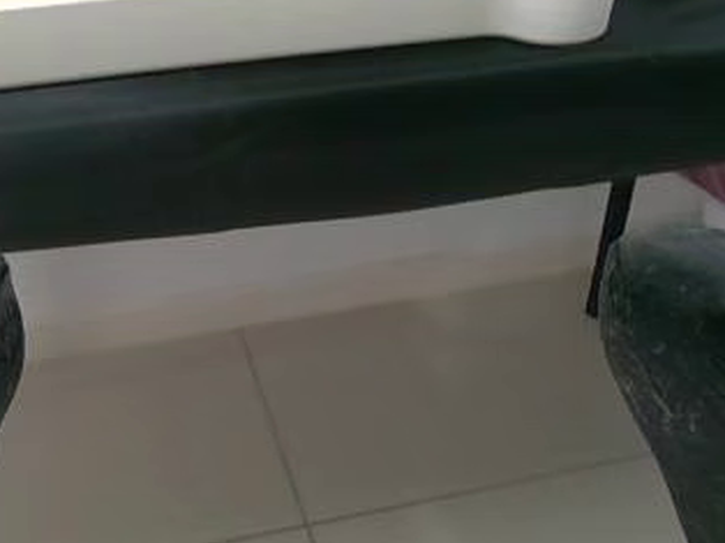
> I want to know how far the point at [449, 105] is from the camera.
35.6 cm
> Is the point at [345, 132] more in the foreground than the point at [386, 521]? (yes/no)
Yes
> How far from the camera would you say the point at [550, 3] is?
35.8 cm
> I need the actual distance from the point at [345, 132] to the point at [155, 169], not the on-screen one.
7.1 cm
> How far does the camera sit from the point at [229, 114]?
32.8 cm
